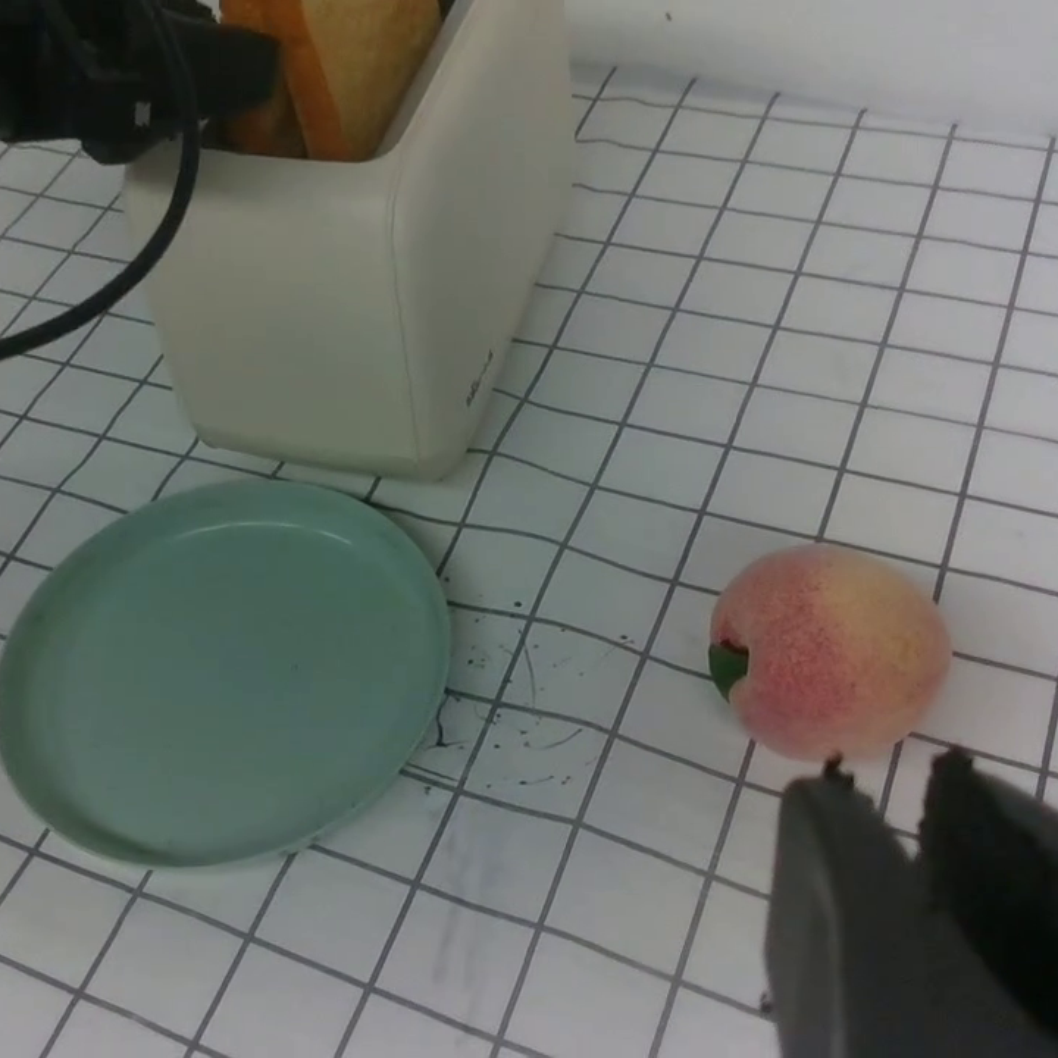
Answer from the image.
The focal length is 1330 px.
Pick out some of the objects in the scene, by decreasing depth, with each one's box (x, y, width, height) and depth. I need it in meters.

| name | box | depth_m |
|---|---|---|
| white bin | [123, 0, 452, 478] | 0.511 |
| pink peach | [710, 544, 241, 217] | 0.443 |

